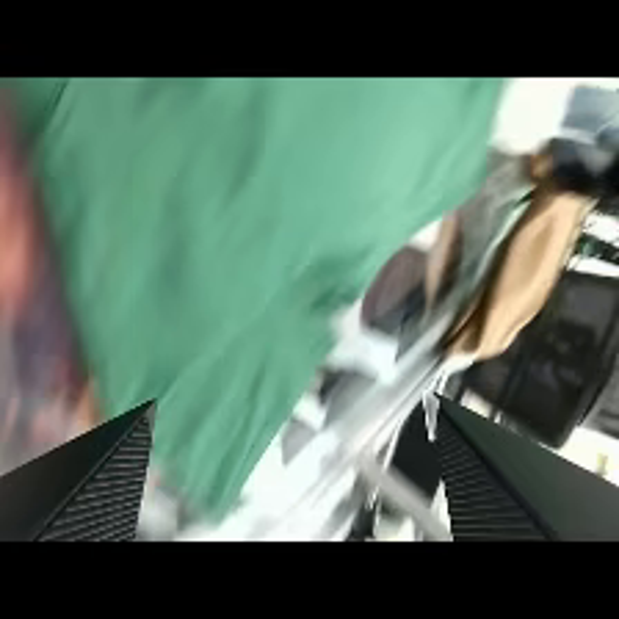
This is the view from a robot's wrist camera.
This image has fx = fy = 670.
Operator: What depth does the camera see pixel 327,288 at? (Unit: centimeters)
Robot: Approximately 49.1 centimeters.
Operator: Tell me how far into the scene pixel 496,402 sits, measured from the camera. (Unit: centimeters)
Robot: Approximately 183.9 centimeters.
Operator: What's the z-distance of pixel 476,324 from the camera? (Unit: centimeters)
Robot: Approximately 99.6 centimeters.
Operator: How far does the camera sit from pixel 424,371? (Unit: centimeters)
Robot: Approximately 93.3 centimeters.
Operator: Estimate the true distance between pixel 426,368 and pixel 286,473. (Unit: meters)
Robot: Approximately 0.415 meters.
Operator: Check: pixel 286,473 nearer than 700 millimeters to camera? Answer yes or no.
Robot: Yes.
